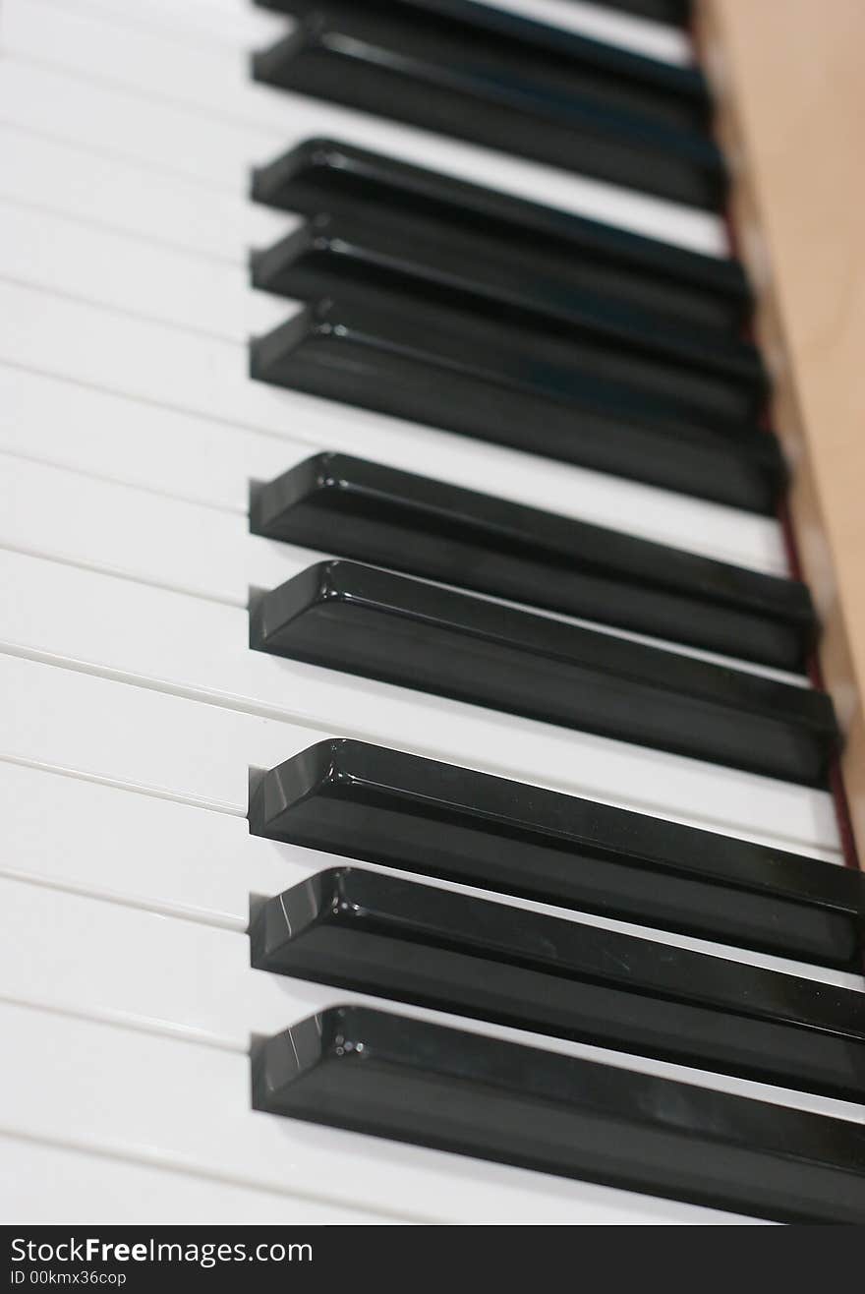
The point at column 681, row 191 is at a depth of 45.9 centimeters.
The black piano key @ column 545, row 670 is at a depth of 36.8 centimeters.
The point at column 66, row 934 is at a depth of 32.2 centimeters.
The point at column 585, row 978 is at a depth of 33.6 centimeters.
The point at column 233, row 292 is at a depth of 40.4 centimeters.
